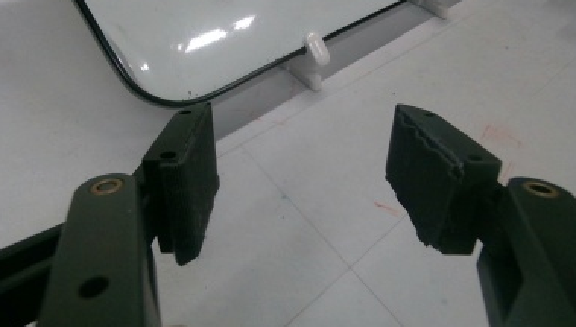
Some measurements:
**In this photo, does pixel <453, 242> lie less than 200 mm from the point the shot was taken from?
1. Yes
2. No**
1

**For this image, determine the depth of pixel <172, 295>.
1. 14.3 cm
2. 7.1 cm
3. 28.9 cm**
1

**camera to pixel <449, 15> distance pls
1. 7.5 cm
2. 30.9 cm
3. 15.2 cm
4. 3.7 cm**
2

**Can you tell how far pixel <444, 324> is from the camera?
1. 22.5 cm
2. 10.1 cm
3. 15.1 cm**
3

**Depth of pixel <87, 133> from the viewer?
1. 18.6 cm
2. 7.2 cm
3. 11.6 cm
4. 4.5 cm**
1

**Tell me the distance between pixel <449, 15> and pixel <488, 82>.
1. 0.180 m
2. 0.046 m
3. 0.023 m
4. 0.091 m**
4

